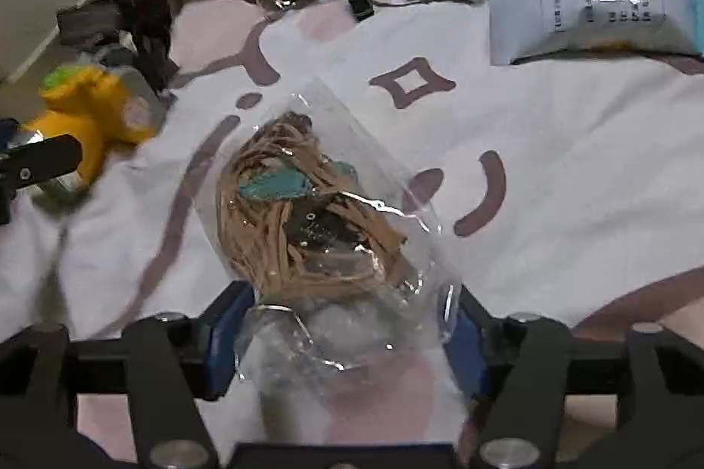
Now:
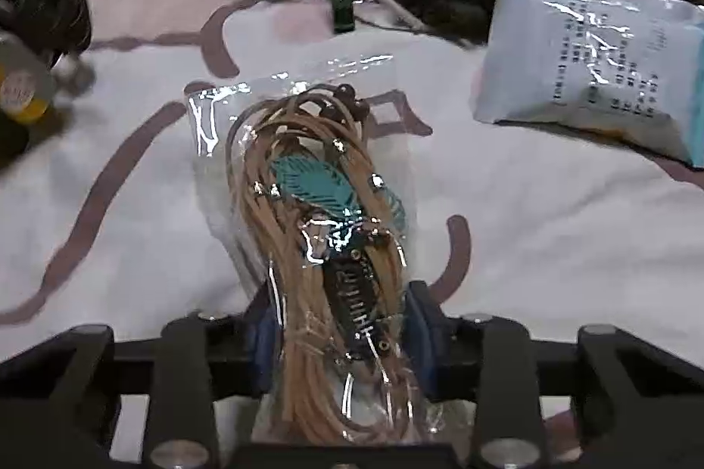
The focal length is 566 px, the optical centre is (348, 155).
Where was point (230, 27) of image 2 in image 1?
[266, 41]
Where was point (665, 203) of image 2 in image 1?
[683, 98]
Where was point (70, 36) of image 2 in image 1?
moved
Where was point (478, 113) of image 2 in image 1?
[494, 58]
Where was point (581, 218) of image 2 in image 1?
[602, 128]
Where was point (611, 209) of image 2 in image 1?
[629, 114]
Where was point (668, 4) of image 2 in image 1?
out of view
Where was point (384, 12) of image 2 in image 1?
out of view
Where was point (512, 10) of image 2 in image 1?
out of view
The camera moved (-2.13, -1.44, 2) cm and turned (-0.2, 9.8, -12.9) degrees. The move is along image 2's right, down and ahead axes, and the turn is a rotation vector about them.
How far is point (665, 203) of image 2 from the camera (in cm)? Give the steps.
Match in image 1: (683, 98)
Lens distortion: too large to triangulate
Estimated depth ~ 17.4 cm
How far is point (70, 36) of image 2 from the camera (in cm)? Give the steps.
Match in image 1: it moved, so can't triangulate
Estimated depth ~ 22.6 cm
